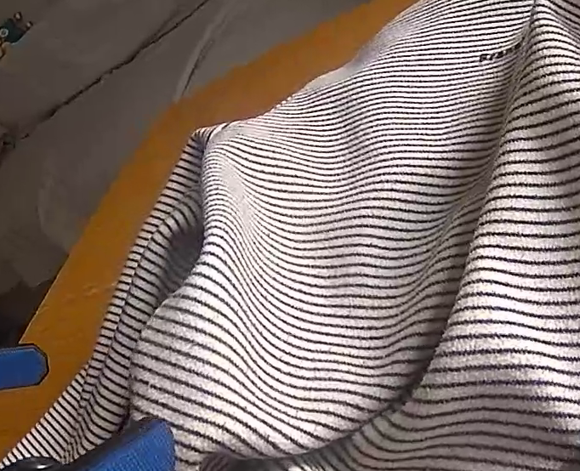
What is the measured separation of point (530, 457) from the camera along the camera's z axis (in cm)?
12.1

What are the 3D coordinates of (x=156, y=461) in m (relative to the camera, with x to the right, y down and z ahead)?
(-0.028, 0.045, 0.122)

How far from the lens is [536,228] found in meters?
0.141

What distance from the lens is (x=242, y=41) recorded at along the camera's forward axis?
3.117 feet

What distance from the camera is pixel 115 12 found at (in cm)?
165.3

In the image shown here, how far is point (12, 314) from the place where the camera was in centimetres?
183.8

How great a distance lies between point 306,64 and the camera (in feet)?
1.571

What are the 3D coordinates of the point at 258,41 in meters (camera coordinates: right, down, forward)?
(-0.052, -0.286, 0.909)

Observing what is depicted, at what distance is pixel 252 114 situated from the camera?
476 millimetres

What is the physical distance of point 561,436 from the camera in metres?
0.119

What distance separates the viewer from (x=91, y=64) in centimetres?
179.7

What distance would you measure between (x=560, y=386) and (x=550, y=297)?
2.0 centimetres

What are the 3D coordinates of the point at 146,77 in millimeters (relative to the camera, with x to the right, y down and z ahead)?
(-296, -320, 1246)
